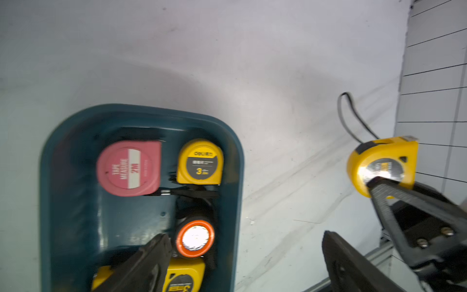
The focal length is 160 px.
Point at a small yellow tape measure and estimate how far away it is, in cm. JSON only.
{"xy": [200, 156], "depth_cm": 20.0}
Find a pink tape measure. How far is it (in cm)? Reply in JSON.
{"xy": [129, 161], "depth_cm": 17.1}
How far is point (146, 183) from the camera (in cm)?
18.1
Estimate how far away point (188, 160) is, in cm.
19.5
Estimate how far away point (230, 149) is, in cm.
19.5
